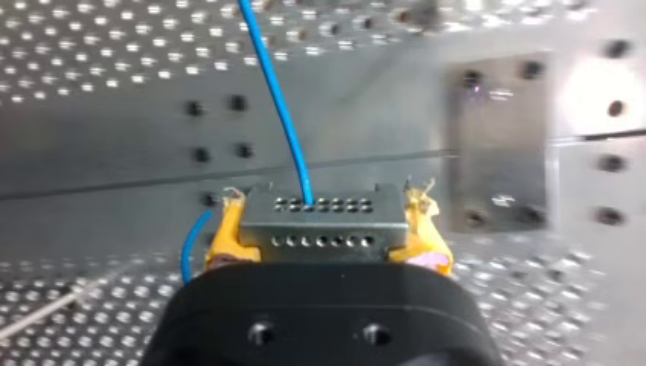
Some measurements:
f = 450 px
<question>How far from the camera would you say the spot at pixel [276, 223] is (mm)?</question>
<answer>119 mm, roughly.</answer>
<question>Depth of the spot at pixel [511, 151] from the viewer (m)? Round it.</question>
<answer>That's 0.26 m.</answer>
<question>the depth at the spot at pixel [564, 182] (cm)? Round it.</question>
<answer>It's about 26 cm away.</answer>
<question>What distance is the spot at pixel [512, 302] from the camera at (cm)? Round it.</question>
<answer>Maybe 28 cm.</answer>
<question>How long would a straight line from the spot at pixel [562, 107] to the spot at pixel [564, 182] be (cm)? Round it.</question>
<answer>It comes to 4 cm.</answer>
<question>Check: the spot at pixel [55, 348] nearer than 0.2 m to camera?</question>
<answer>no</answer>
